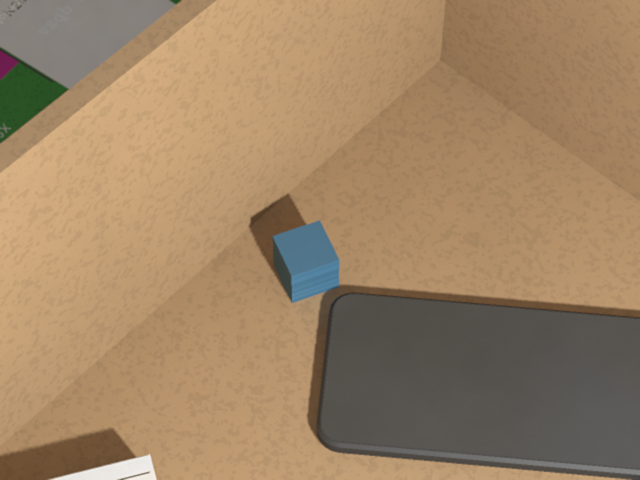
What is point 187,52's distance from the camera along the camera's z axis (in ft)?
2.358

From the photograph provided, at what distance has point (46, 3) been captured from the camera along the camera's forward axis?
178.7cm

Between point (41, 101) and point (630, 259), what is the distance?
969 millimetres

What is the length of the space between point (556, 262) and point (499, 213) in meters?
0.036

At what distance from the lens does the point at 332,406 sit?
797mm

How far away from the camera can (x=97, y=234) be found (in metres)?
0.750

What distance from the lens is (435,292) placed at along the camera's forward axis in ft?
2.749

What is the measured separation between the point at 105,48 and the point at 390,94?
2.972 feet

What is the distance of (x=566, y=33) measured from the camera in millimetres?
822

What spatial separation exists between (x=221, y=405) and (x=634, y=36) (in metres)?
0.233

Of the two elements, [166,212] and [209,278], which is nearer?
[166,212]

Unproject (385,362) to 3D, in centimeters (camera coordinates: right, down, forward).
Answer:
(2.8, 5.2, 80.9)

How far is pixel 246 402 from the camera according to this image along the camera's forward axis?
2.649ft

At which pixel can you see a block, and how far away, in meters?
[306,261], 0.820 meters

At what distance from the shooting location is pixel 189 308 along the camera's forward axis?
0.833 m

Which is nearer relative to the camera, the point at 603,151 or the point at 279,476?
the point at 279,476

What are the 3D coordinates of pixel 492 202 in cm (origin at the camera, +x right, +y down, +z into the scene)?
(7.9, -1.7, 86.4)
